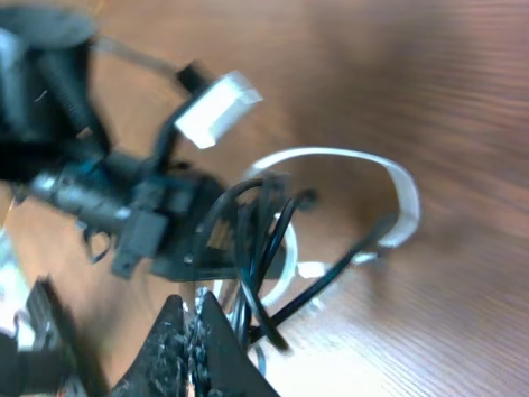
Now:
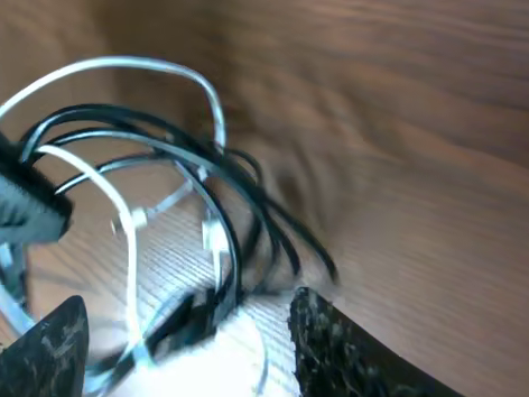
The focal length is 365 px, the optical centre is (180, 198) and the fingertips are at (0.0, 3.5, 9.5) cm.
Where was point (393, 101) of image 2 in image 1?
out of view
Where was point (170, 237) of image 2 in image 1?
[339, 317]
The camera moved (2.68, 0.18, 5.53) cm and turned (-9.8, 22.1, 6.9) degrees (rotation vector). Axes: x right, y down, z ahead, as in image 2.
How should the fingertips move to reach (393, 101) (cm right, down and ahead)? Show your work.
Match in image 1: out of view, so can't triangulate
Depth ~ 22.2 cm
Right of the camera = (x - centre x) * depth / focal length = (393 - 180) * 22.2 / 365 = 13.0 cm
Down from the camera = (y - centre y) * depth / focal length = (101 - 198) * 22.2 / 365 = -5.9 cm
Offset = (right, down, depth) - fingertips = (13.0, -5.9, 22.2) - (0.0, 3.5, 9.5) = (13.0, -9.4, 12.7) cm
Between the fingers? no
